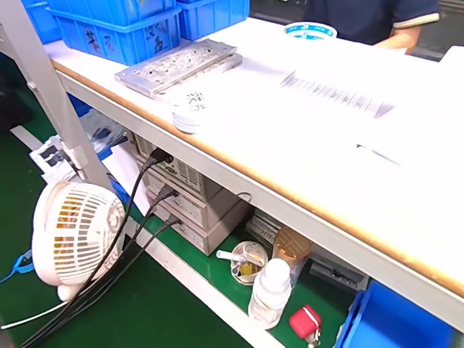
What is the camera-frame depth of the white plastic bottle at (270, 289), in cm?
51.7
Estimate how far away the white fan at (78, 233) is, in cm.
56.5
